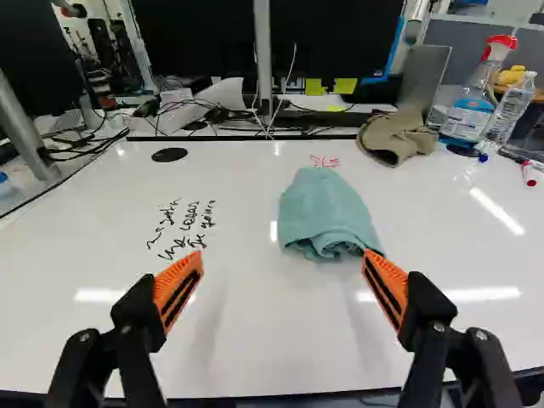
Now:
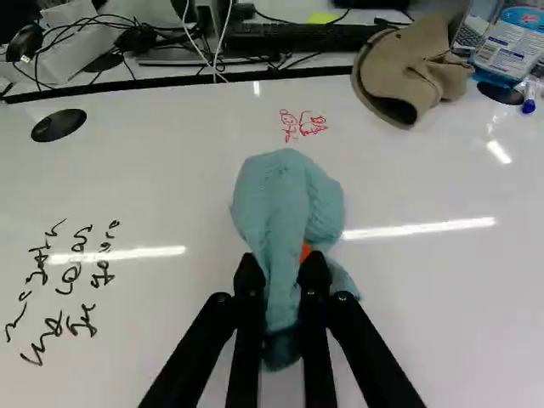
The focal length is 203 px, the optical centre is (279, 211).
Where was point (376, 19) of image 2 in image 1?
[373, 109]
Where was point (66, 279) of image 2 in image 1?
[186, 223]
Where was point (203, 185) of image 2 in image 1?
[263, 188]
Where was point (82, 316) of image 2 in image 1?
[197, 239]
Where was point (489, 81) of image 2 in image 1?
[454, 143]
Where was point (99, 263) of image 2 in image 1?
[205, 218]
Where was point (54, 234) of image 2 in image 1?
[176, 204]
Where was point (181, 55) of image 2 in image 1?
[245, 124]
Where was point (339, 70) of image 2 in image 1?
[348, 137]
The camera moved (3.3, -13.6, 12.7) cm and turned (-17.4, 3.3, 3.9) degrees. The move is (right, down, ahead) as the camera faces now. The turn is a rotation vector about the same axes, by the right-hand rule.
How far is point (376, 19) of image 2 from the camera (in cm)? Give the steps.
In image 1: (373, 109)
Lens distortion: small
With the camera's turn undone = (373, 109) rotated by (17.4, -3.3, -3.9) degrees = (369, 11)
Disparity in y = 11 - 19 = -8 px, too small to triangulate
Depth by eye ~ 55.8 cm
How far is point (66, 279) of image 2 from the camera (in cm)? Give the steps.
In image 1: (186, 223)
Lens distortion: too large to triangulate
Depth by eye ~ 19.4 cm
